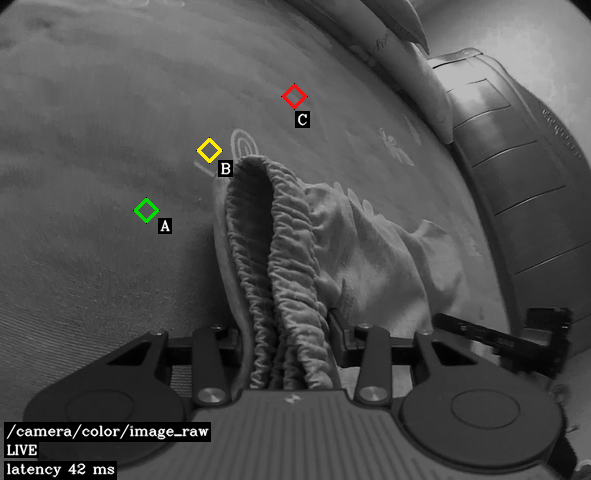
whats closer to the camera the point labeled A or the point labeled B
point labeled A

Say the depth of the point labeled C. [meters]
0.317

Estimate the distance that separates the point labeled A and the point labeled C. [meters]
0.262

